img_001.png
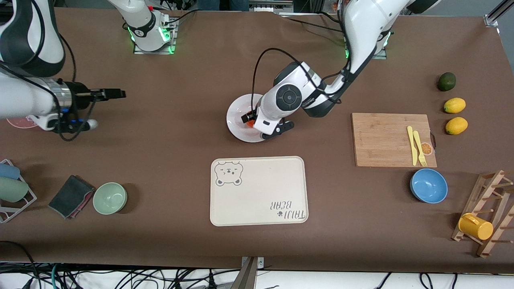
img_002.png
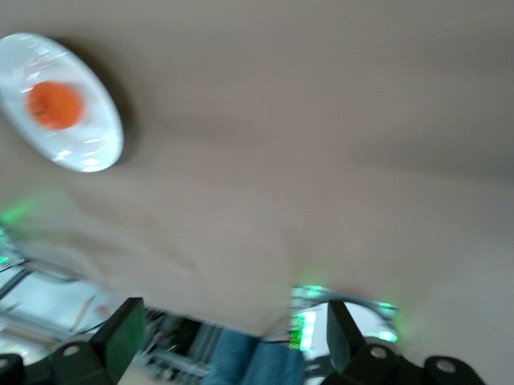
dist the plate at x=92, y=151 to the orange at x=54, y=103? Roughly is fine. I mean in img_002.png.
I get 91 millimeters.
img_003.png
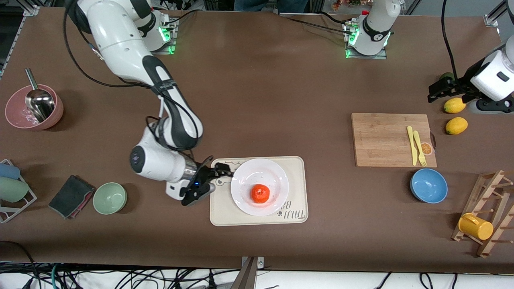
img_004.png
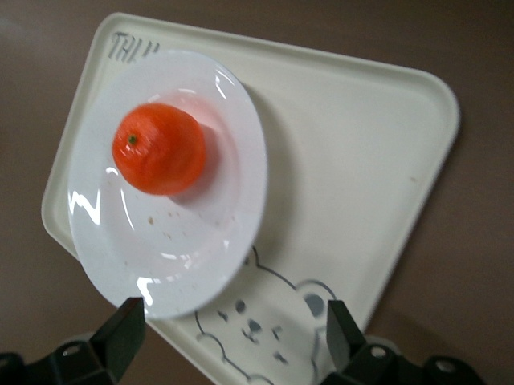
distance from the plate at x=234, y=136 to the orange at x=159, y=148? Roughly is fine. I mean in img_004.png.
That's roughly 56 millimeters.
